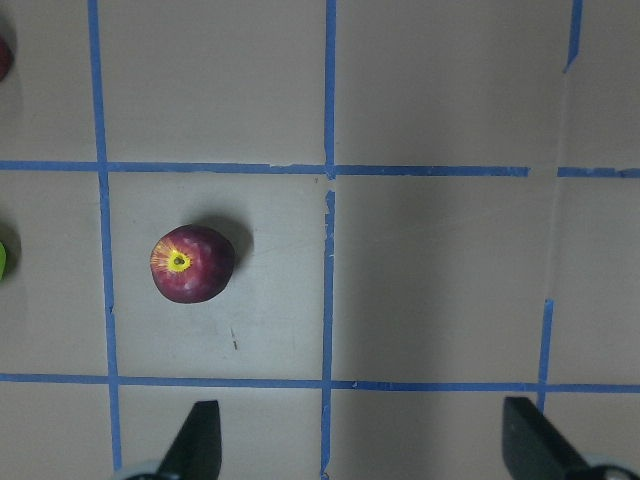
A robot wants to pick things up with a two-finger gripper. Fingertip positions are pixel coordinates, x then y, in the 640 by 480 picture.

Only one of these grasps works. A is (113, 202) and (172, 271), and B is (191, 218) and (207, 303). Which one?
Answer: B

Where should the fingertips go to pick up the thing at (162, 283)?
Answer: [[168, 224], [222, 300]]

